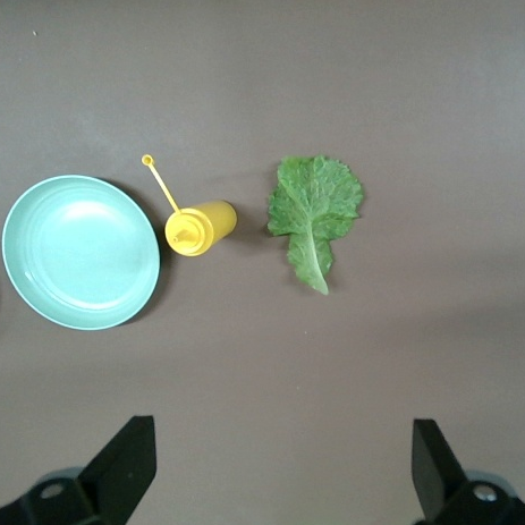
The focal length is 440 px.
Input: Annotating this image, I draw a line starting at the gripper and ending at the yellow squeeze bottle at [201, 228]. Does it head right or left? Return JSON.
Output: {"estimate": "left"}
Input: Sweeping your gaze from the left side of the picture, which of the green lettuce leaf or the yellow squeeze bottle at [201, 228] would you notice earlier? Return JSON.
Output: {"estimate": "the yellow squeeze bottle"}
